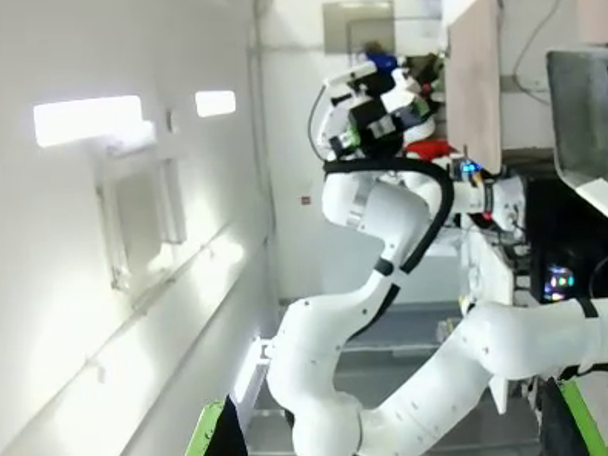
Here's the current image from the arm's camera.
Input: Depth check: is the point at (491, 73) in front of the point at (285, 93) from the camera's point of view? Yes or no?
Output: yes
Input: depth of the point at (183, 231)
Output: 3.78 meters
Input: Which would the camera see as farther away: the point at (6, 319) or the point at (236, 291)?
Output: the point at (236, 291)
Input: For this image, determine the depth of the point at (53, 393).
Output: 2.22 meters
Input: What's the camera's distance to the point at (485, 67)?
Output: 2.04 meters
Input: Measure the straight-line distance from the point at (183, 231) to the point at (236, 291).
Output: 1.17 meters
